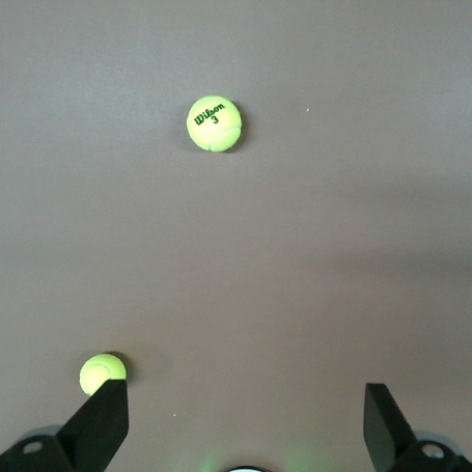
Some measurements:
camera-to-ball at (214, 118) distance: 49.0 cm
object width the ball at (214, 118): 6.8 cm
